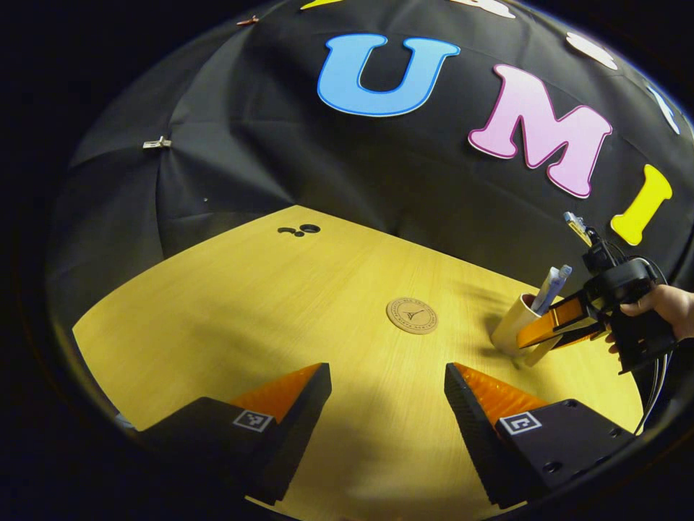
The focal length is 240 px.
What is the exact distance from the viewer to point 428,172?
49.2 cm

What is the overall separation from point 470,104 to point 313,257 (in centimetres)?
51.6

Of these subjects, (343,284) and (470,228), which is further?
(470,228)

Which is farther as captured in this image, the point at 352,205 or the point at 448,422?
the point at 352,205

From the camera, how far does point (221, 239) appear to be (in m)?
0.454

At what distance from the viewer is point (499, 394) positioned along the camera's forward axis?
8.2 cm

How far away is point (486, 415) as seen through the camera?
67 mm

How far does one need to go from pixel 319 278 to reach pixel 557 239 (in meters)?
0.602

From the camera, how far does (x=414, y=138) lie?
0.451m

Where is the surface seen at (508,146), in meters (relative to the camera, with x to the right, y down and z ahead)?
(0.345, -0.304, 0.368)

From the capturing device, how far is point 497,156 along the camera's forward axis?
1.299ft

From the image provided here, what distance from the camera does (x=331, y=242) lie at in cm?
53.4

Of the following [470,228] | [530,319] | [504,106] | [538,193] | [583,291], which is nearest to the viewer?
[583,291]

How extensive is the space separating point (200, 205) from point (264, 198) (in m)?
0.208

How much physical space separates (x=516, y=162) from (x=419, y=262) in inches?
14.54

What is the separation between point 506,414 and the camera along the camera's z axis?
0.206 feet

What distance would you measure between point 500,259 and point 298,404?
62.7 centimetres

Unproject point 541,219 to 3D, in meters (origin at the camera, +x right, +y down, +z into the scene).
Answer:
(0.474, -0.125, 0.420)

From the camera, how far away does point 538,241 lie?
44.8 cm

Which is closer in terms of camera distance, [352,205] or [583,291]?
[583,291]

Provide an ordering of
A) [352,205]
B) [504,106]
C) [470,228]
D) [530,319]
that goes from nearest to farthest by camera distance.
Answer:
[530,319], [504,106], [470,228], [352,205]

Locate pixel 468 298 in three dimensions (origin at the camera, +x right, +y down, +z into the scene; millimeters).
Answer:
(250, 90, 429)

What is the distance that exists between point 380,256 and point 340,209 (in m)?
0.228
